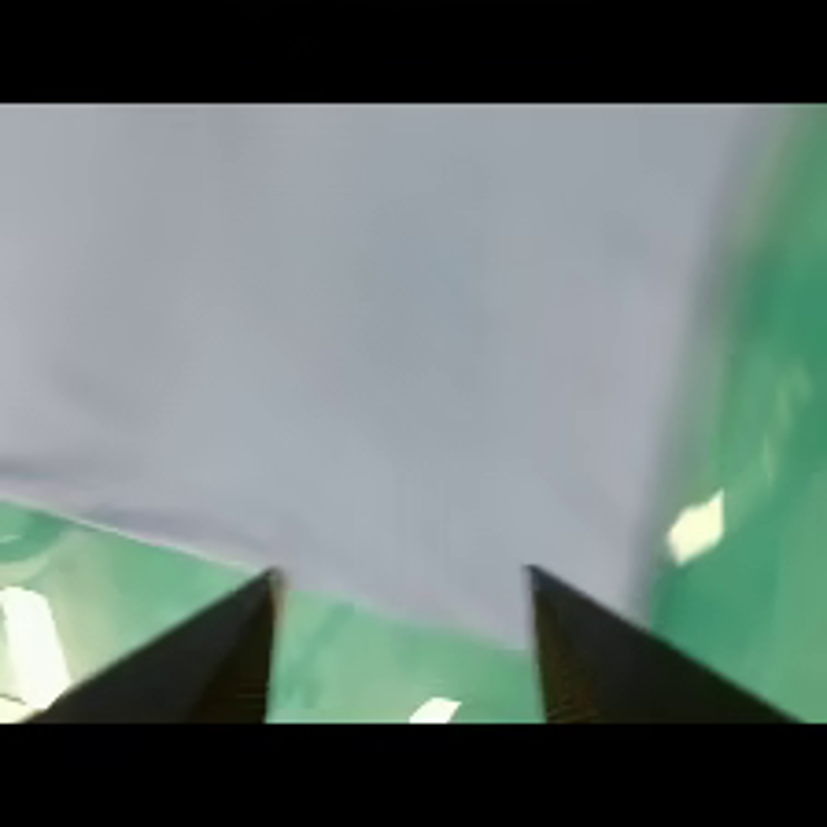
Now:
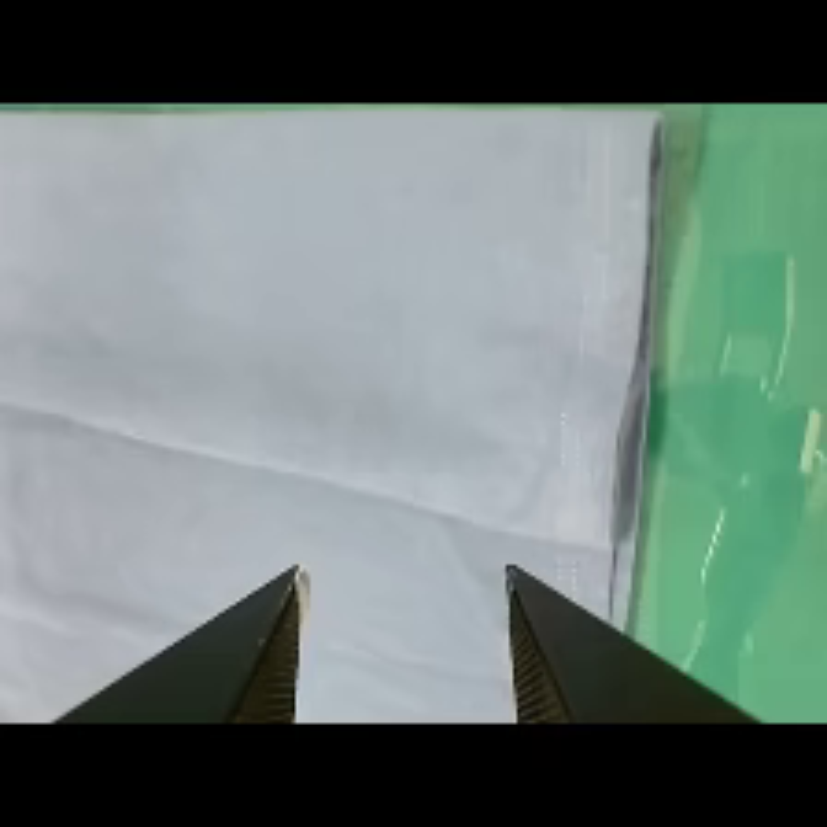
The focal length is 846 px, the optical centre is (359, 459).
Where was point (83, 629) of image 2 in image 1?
[37, 399]
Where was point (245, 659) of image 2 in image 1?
on the gripper
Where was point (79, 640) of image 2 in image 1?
[36, 411]
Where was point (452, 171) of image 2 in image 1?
out of view
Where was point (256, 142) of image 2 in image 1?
out of view
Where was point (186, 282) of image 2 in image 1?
out of view
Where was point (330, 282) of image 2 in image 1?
out of view
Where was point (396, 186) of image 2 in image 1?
out of view
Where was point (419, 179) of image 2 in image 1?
out of view
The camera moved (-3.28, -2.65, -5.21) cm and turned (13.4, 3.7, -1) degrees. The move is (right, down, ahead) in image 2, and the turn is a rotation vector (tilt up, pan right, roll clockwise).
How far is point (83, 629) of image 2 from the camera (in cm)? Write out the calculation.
Match in image 1: (37, 399)
Lens distortion: small
Without the rotation = (37, 399) rotated by (-13.4, -3.7, 1) degrees = (-32, 593)
Disparity in x = -32 - 83 = -115 px
Pixels from centre = -32 - 359 = -391 px
Depth = (focal length * move right - pixels from centre * move ahead) / disparity = (846 * (-3.28) - (-391) * (-5.21)) / (-115) = (-2774.88 - 2037.11) / (-115) = -4811.99 / (-115) = 41.8 cm
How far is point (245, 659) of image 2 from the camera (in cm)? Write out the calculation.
Match in image 1: it moves with the camera, so can't triangulate
Depth by eye: about 12.6 cm
